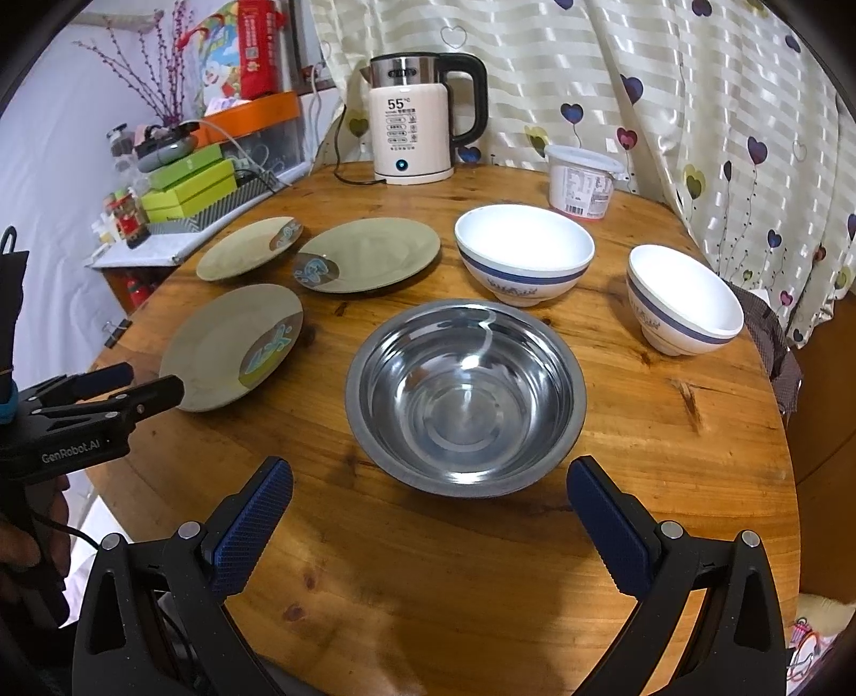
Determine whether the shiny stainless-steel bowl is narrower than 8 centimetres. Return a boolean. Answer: false
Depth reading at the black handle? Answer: 40.3 centimetres
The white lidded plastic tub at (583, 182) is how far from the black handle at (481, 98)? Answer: 23.3 centimetres
